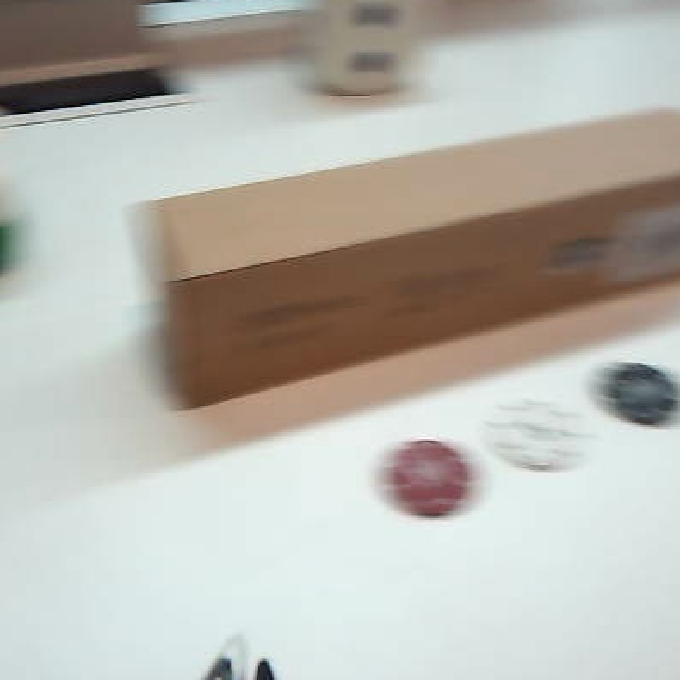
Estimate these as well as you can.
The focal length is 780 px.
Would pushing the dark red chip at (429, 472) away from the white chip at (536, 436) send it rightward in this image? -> No.
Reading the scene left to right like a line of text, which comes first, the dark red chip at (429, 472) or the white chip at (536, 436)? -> The dark red chip.
